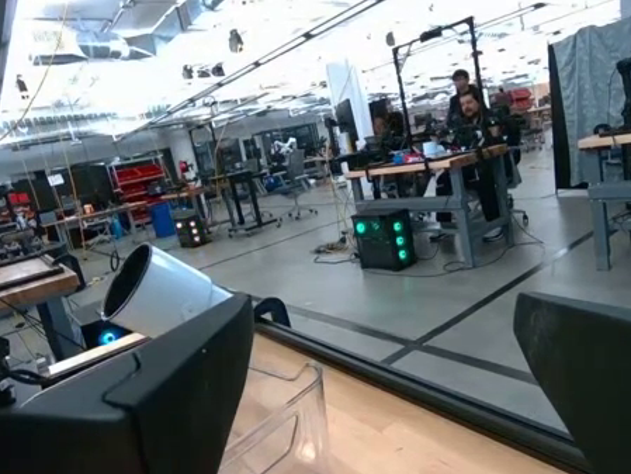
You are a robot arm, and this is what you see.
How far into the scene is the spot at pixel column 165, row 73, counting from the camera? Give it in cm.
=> Estimated at 546.0 centimeters.
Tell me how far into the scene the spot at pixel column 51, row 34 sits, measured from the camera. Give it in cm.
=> Depth: 489.2 centimeters.
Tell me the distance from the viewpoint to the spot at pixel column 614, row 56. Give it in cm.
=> I'd estimate 442.1 centimeters.
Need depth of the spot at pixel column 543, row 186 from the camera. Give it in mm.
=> 5376 millimeters from the camera.
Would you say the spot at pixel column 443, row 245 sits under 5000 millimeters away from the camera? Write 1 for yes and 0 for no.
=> 1
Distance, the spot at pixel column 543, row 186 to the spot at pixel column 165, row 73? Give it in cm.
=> Roughly 471.0 centimeters in a straight line.
